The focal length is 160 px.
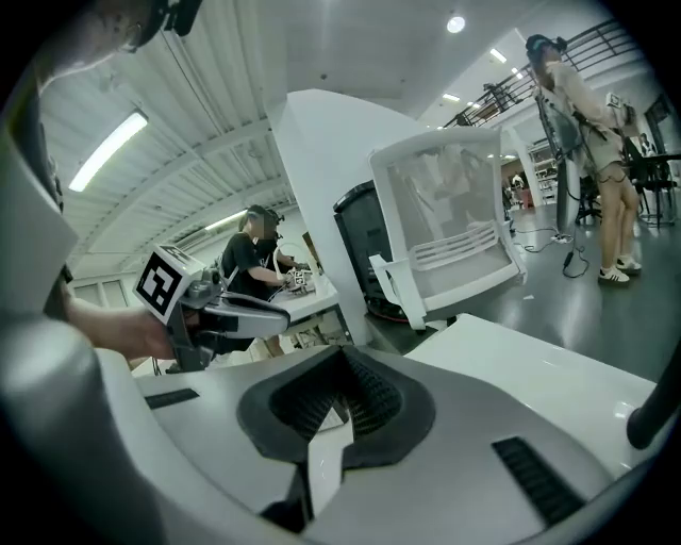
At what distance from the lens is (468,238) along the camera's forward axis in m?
0.44

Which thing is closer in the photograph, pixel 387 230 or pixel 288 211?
pixel 387 230

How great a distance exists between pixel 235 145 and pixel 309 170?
131.2 cm

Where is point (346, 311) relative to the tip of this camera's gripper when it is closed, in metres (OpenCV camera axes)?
(0.051, 0.362, 1.398)

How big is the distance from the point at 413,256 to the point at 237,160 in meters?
3.06

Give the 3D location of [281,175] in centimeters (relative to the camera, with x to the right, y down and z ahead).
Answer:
(-128.9, -198.4, 307.0)

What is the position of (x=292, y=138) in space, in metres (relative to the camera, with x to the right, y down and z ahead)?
(-0.481, -1.250, 1.288)

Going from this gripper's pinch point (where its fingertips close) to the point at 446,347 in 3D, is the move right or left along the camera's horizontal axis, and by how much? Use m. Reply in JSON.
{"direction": "right", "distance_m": 0.197}

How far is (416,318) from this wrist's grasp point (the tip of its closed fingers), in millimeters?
430

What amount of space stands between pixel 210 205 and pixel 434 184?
4.33m

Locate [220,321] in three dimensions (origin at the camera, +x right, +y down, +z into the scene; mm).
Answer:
(-135, 61, 151)

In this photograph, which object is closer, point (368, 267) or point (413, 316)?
point (413, 316)

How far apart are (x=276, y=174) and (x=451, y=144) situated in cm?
363.3

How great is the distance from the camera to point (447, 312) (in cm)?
44.2

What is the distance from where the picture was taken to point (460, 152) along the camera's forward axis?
32.8cm

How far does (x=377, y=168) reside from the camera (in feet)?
1.22

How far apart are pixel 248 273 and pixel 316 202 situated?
2.751 ft

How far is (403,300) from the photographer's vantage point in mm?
490

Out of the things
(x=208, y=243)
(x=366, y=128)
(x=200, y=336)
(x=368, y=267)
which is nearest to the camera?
(x=200, y=336)

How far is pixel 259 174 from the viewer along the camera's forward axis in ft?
9.11

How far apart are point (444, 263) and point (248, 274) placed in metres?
1.14

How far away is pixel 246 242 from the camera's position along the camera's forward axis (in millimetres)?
1036

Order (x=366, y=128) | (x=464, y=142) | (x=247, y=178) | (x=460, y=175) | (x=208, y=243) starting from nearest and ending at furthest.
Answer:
(x=464, y=142) → (x=460, y=175) → (x=366, y=128) → (x=247, y=178) → (x=208, y=243)

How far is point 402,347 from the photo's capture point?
0.91 metres

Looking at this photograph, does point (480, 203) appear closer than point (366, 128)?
Yes

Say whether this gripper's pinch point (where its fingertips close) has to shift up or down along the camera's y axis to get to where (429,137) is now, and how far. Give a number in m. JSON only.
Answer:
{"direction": "up", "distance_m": 0.378}

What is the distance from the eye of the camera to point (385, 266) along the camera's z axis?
0.53 m
